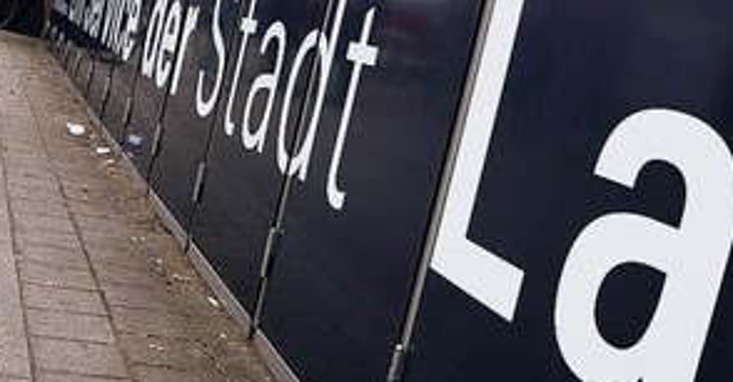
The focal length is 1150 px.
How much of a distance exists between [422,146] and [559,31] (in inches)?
27.3

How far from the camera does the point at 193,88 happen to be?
5.74 m

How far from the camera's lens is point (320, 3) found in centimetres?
416

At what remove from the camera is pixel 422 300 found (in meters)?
2.88

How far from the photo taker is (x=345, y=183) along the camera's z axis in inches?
140

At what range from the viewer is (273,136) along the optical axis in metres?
4.34

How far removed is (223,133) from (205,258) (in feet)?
1.81

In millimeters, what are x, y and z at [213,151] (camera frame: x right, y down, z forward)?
(-684, -179, 5128)

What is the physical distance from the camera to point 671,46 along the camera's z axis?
81.8 inches

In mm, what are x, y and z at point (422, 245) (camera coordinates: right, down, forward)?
(145, 141, 2944)

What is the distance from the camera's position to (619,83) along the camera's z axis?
2.21m

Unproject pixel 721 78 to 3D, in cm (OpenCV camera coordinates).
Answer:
(60, -19, 193)

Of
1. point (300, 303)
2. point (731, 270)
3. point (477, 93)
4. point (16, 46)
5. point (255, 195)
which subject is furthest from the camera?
point (16, 46)

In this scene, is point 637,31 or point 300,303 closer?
point 637,31

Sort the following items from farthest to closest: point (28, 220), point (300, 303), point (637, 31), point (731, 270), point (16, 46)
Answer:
1. point (16, 46)
2. point (28, 220)
3. point (300, 303)
4. point (637, 31)
5. point (731, 270)

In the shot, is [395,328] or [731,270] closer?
[731,270]

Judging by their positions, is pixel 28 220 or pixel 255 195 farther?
pixel 28 220

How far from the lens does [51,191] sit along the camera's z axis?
6.12 metres

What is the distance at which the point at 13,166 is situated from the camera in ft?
21.7

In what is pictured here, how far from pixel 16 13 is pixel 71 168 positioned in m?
8.71

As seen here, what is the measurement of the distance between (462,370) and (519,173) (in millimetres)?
468

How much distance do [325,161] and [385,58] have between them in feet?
1.53

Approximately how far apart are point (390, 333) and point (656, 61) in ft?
3.91
